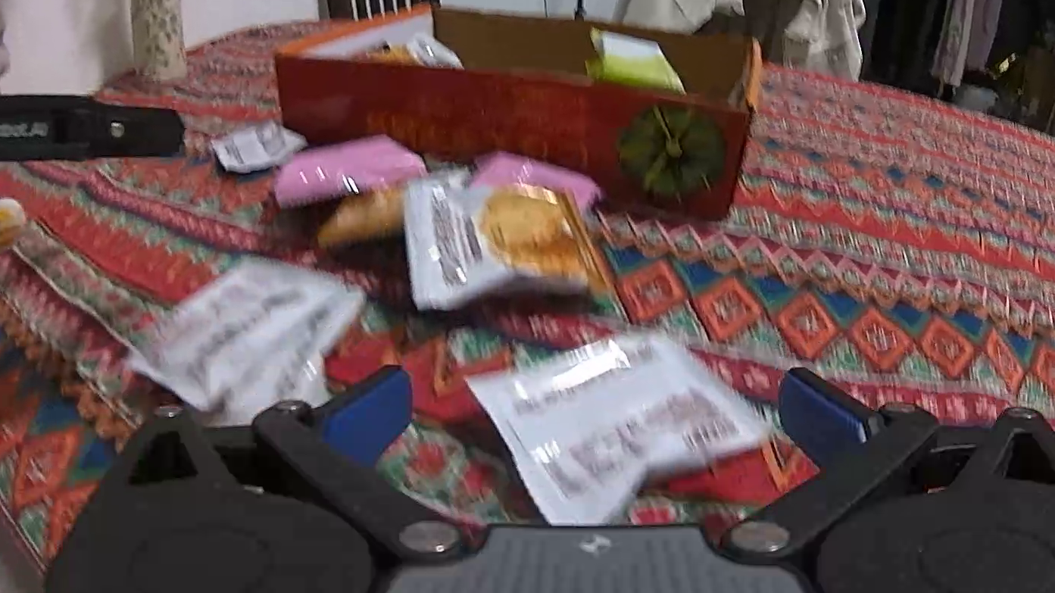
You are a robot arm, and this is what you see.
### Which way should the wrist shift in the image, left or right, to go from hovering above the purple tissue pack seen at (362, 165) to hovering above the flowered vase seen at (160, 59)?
left

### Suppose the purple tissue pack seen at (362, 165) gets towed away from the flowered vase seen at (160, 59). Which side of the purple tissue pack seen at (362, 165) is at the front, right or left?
right

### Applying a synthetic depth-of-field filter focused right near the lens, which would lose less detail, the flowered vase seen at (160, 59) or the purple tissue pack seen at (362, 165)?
the purple tissue pack

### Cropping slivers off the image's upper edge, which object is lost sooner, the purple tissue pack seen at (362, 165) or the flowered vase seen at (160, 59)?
the flowered vase

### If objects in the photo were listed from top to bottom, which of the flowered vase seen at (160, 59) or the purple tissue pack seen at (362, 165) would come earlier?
the flowered vase

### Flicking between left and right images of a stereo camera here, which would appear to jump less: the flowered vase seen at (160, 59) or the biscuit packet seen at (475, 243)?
the flowered vase

